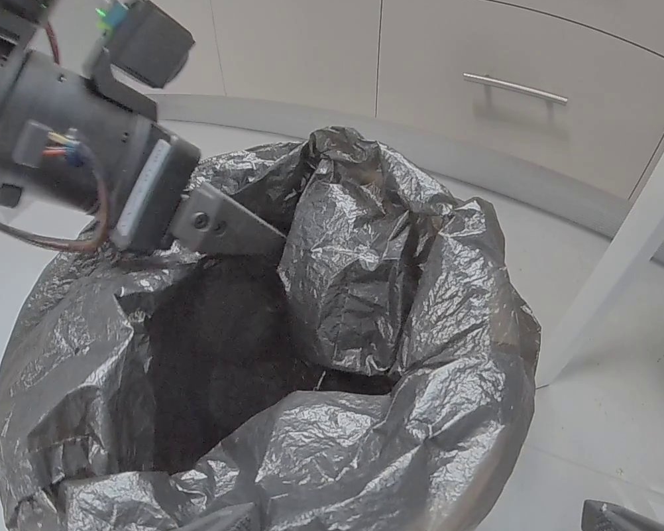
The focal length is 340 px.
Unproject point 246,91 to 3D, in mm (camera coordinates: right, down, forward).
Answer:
(-194, -376, 732)

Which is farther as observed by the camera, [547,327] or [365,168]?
[547,327]

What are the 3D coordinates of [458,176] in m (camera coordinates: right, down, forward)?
(0.242, -0.183, 0.648)

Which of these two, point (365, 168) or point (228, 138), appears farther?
point (228, 138)

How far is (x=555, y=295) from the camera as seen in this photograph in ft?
1.418

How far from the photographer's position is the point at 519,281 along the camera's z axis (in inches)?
18.07

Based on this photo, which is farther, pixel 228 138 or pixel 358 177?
pixel 228 138

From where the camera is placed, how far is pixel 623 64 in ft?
1.076

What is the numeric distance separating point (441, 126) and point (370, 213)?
47.2 centimetres

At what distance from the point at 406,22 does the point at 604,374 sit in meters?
0.584

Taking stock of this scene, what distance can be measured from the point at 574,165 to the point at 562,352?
334 millimetres

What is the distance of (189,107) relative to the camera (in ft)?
3.085

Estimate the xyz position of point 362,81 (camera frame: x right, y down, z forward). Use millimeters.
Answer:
(42, -322, 583)

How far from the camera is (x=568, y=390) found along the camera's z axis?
0.325m

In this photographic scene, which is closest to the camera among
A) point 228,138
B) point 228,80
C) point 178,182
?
point 178,182

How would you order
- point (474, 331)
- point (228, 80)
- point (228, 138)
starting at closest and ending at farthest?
point (474, 331) → point (228, 80) → point (228, 138)

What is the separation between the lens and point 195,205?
0.147 meters

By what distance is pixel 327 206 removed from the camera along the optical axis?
178 millimetres

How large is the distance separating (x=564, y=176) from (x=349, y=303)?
0.519 metres

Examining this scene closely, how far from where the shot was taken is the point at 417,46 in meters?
0.492

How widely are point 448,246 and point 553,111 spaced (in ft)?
1.497

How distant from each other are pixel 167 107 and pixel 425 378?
115.2 cm

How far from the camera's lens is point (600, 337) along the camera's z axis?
1.225 feet
